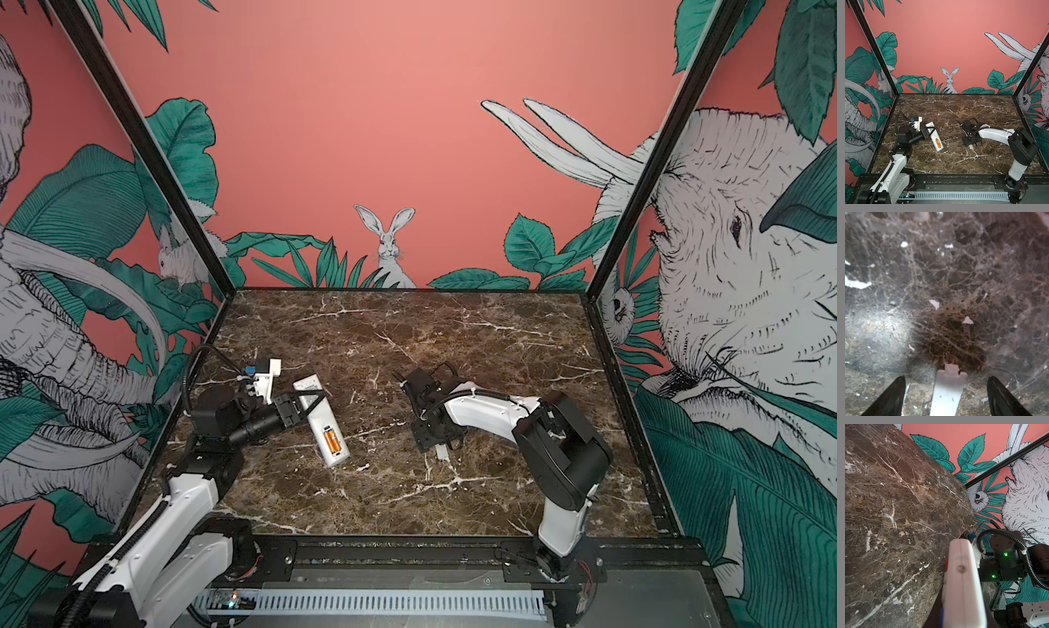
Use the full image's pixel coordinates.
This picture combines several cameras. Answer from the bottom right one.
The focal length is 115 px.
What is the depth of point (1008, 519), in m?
0.804
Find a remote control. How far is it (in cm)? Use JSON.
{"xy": [963, 583], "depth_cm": 5.6}
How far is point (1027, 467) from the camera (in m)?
0.775
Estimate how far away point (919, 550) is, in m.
0.306
